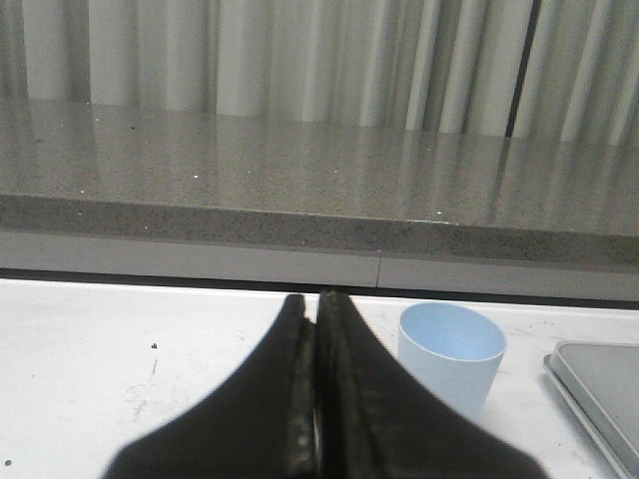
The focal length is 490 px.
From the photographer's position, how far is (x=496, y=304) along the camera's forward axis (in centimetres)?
56.8

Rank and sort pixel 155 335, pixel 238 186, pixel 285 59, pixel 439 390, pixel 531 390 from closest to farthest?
pixel 439 390 → pixel 531 390 → pixel 155 335 → pixel 238 186 → pixel 285 59

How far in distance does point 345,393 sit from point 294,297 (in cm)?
4.5

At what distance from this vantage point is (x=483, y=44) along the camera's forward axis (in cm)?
111.2

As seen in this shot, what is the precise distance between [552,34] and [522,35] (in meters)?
0.076

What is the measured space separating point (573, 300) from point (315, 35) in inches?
29.29

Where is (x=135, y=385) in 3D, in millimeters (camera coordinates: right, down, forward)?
(-146, 133, 389)

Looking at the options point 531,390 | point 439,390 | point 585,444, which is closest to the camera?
point 439,390

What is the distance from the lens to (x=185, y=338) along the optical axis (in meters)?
0.454

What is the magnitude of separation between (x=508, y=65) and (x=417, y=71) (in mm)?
203

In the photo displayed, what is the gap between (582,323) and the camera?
541 millimetres

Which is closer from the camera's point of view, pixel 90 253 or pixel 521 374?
pixel 521 374

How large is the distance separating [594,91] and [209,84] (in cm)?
88.7

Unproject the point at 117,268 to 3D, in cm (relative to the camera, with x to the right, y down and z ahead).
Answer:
(-22.5, 5.7, 54.5)

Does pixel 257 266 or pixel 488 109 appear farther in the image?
pixel 488 109

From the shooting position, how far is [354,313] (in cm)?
10.9

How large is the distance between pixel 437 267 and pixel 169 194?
314 mm

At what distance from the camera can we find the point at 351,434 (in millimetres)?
71

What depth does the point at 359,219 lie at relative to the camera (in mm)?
526

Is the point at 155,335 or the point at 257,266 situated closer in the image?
the point at 155,335

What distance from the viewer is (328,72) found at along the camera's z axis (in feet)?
3.635

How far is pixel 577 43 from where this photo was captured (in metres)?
1.099

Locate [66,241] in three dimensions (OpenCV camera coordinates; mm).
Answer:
(-272, 26, 528)
